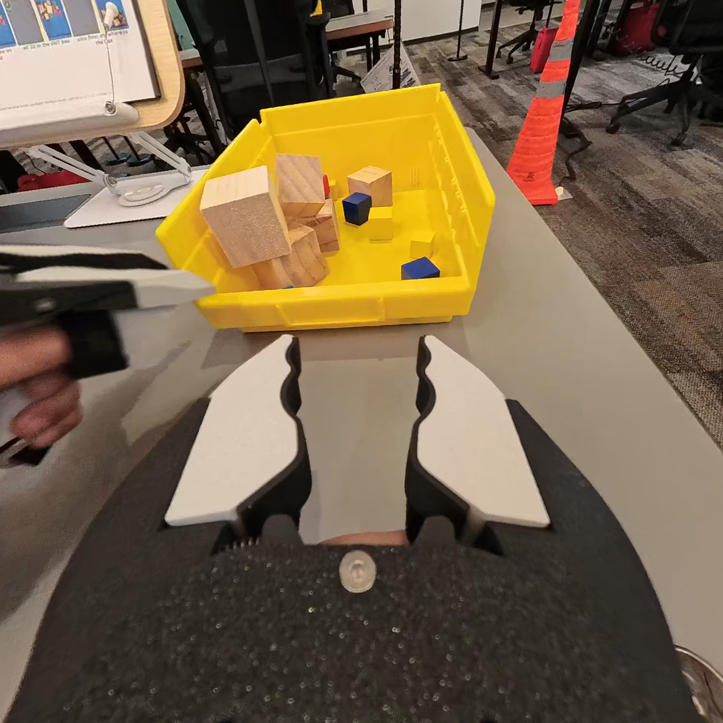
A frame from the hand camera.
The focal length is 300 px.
Checking: how far is the orange cone @ (548, 113) from my camera right now?
Answer:
It's 1363 millimetres away.
Need the closer of the board @ (78, 98) and the largest @ (244, 215) to the camera.
Answer:
The largest is nearer the lens.
Which one is closer to the lens, the spot at (411, 124) or the spot at (194, 507), in this image?
Answer:
The spot at (194, 507), it seems.
depth of the spot at (217, 148)
Answer:
About 2259 millimetres.
Can you see whether the spot at (380, 33) or the spot at (69, 521) is farther from the camera?
Answer:
I think the spot at (380, 33).
Find the distance between the orange cone @ (548, 113) and the board @ (78, 98).
Answer:
1746 millimetres or so.
Please tell me the depth of the spot at (260, 222) as seen from the camera.
Answer:
It's roughly 229 millimetres from the lens.
How far away does the spot at (104, 142) sit from the point where this was shot?
Answer:
The spot at (104, 142) sits about 3287 millimetres away.
